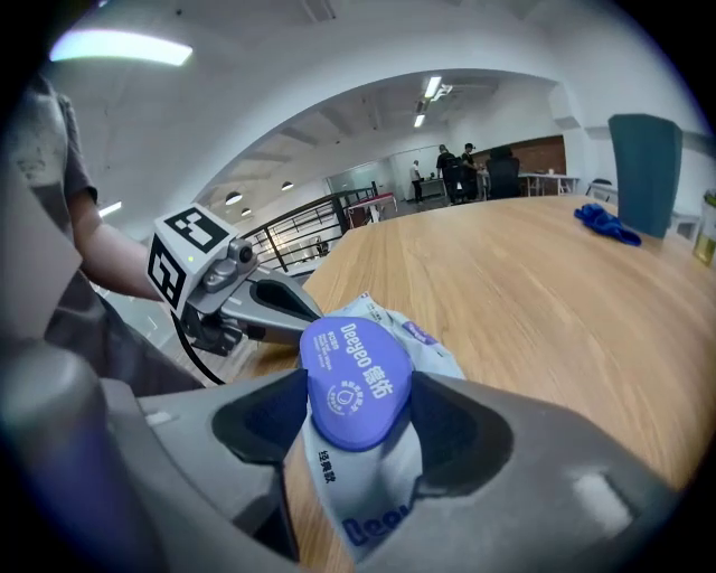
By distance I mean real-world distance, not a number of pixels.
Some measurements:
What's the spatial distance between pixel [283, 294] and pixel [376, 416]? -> 6.1 inches
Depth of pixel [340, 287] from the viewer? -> 11.0 inches
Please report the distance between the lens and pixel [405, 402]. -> 3.8 inches
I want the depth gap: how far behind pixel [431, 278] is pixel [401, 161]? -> 168.9 inches
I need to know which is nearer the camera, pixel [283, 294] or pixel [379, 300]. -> pixel [283, 294]
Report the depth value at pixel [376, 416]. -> 3.6 inches
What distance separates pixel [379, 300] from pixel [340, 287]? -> 3.5 inches
